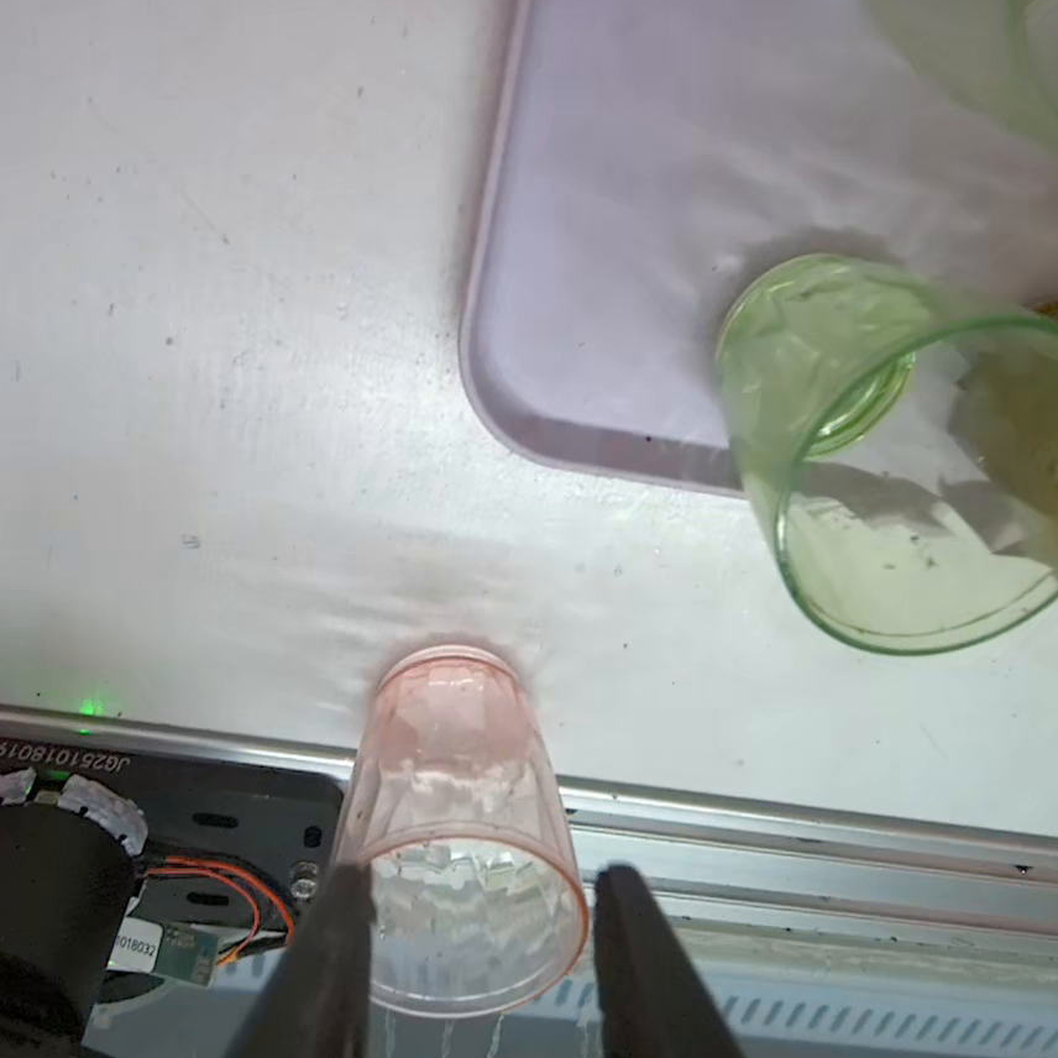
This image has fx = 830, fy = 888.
> Which way should the pale lilac tray @ 717,124 be pushed to move it toward the middle of the photo, left or right?
Left
> Moving the pale lilac tray @ 717,124 away from the photo's centre by pulling: which side is the puller on, right or left?
Right
